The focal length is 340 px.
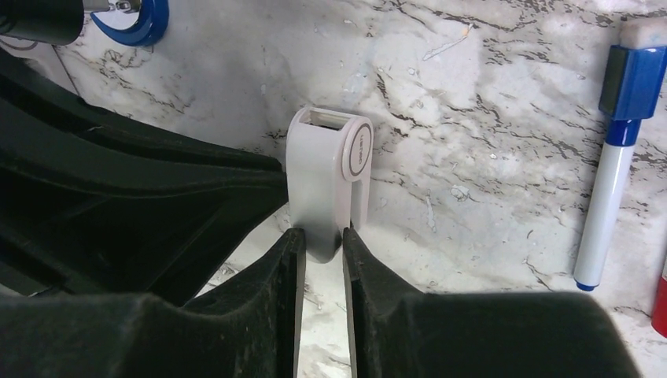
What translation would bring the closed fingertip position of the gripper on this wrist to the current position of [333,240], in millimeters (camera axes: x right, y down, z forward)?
(5, 1, -9)

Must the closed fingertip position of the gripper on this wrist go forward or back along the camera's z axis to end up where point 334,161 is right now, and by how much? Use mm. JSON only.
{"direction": "back", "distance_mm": 28}

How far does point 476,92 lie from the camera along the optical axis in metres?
0.132

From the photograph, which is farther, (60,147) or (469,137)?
(469,137)

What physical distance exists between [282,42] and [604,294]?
18.7cm

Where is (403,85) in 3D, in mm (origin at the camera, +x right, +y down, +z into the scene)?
(27, -42, 137)

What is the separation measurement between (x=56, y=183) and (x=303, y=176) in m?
0.075

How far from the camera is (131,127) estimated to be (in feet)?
0.370

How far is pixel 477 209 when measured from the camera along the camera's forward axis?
0.510ft

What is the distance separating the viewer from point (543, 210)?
14.8 cm

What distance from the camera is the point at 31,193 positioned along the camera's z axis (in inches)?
2.91

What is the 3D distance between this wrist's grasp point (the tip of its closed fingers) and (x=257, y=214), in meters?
0.030

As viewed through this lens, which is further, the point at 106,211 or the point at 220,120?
the point at 220,120

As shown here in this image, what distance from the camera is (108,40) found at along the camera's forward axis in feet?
0.520

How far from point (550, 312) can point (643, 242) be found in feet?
0.519

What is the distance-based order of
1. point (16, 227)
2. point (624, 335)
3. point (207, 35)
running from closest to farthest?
point (624, 335) < point (16, 227) < point (207, 35)

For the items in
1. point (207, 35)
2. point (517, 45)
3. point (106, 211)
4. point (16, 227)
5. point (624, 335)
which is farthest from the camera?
point (207, 35)

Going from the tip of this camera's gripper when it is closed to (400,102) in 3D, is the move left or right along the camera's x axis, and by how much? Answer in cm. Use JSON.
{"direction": "right", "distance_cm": 3.2}

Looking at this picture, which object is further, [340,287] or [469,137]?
[340,287]

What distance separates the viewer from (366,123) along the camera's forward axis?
133mm

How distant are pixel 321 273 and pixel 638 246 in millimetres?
151

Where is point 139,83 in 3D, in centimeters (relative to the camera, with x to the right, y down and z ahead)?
(-9.6, -5.2, 16.6)

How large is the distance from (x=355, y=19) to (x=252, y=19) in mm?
42

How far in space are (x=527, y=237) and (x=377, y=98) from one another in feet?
0.308

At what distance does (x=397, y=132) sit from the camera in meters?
0.147

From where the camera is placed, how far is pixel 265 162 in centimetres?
15.1

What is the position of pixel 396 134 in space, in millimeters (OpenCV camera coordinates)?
(26, -24, 148)
